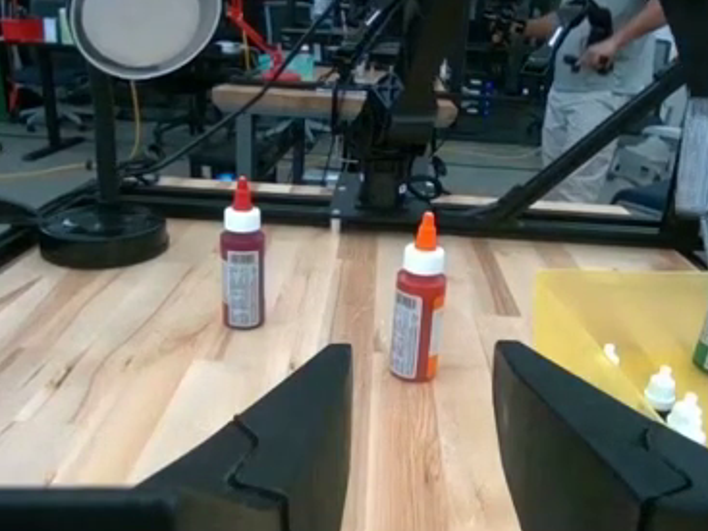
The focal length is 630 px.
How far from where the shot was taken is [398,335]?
443 mm

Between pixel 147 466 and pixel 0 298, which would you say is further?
pixel 0 298

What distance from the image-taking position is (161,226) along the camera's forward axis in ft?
2.121

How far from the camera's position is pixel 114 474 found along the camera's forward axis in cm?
34.5

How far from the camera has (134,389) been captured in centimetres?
42.2

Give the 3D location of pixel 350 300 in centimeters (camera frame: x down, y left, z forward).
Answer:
(3.2, 0.3, 57.3)

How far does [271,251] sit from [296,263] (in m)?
0.041

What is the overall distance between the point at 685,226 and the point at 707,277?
1.013ft

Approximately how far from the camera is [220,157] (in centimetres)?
222.4

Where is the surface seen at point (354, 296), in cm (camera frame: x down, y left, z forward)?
(2.8, 0.0, 57.8)

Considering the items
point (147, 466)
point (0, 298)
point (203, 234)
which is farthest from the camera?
point (203, 234)

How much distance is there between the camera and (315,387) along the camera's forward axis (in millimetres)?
87

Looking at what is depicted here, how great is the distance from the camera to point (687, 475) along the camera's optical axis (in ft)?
0.201

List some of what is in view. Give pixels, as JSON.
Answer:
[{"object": "person", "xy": [624, 0]}]

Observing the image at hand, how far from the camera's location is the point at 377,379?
447 mm

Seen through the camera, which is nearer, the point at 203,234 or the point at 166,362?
the point at 166,362

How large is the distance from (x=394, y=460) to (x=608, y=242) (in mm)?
520
